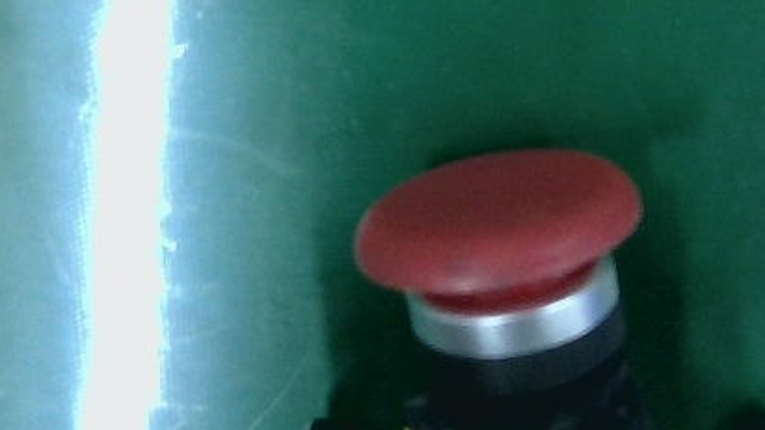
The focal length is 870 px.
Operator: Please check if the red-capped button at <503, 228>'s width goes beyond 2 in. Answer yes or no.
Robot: No
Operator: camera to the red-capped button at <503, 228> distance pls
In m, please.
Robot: Roughly 0.120 m
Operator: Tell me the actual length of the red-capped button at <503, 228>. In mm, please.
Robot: Roughly 41 mm
